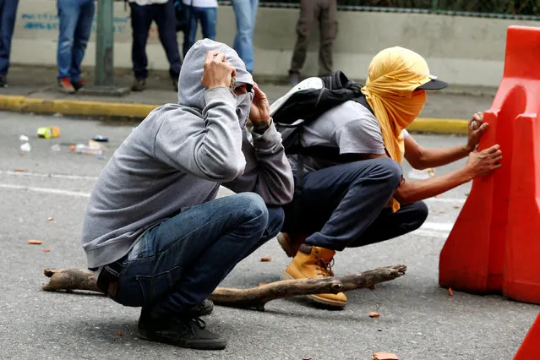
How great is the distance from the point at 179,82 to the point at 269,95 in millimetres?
11233

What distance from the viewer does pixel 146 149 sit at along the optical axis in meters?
5.52

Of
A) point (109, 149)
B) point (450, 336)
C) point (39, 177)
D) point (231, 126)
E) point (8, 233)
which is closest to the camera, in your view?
point (231, 126)

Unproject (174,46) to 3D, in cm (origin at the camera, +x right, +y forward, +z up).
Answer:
(-103, 1679, 145)

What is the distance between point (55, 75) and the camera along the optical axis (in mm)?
18708

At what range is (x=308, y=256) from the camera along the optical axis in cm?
727

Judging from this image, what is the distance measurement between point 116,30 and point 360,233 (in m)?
12.3

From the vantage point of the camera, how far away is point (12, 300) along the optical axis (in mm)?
6632

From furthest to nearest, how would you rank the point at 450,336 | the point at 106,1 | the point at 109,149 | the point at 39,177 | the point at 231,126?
the point at 106,1, the point at 109,149, the point at 39,177, the point at 450,336, the point at 231,126

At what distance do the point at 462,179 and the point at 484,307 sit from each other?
597 mm

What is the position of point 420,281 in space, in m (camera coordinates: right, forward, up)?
(0.76, 7.79, -0.51)

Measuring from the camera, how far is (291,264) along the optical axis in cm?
737

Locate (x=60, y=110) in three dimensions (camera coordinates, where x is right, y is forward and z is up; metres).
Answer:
(-2.16, 15.99, 0.72)

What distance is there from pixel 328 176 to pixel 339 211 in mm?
287

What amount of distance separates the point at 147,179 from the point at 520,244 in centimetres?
223

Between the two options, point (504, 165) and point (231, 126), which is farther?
point (504, 165)

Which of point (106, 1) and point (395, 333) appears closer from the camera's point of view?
point (395, 333)

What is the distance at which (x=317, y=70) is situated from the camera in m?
18.7

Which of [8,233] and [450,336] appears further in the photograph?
[8,233]

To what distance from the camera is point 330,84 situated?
7378 mm

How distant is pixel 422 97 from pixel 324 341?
170cm

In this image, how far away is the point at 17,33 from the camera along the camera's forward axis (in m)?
19.2

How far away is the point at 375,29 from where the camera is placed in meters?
18.7
